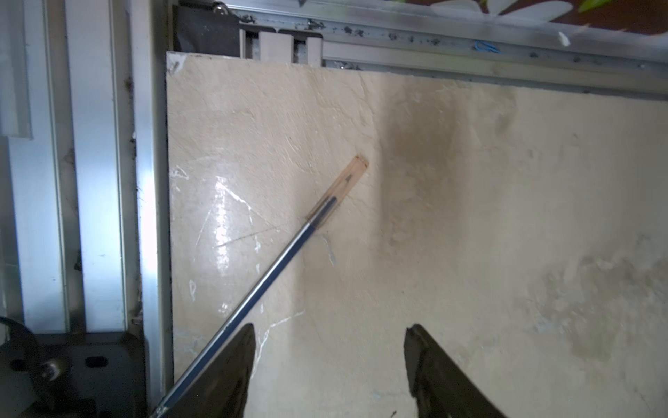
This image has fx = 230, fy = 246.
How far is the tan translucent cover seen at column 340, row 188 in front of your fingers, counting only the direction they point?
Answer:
7.0 centimetres
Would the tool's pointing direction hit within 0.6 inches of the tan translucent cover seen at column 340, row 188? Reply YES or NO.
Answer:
NO
